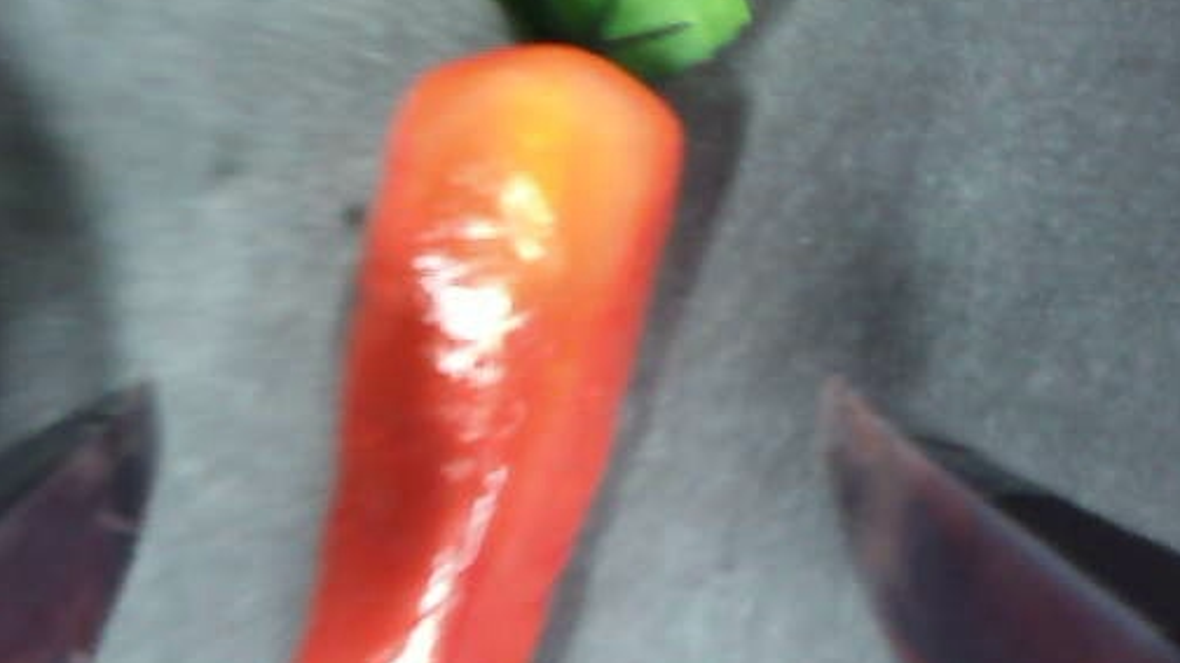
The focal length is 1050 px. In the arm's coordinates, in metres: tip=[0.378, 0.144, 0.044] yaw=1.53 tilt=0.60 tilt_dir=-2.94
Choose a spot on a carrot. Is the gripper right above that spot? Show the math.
Carrot: at (490, 352)
Spot straight below the gripper: (495, 409)
Offset right in the picture ≈ 0.001 m
Offset up in the picture ≈ 0.007 m
Picture right, in the arm's axes = (cos(yaw), sin(yaw)) = (cos(1.53), sin(1.53)) = (0.041, 0.999)
Picture up, in the arm's axes = (-sin(yaw), cos(yaw)) = (-0.999, 0.041)
Move = offset right * picture right + offset up * picture up = 0.001 * (0.041, 0.999) + 0.007 * (-0.999, 0.041) = (-0.007, 0.001) m
Goal = tip + move = (0.378, 0.144) + (-0.007, 0.001) = (0.371, 0.145) m
Length of the move = sqrt((-0.007)^2 + 0.001^2) = 0.007 m
Lined up (within 0.02 m)? 0.007 < 0.02, so yes
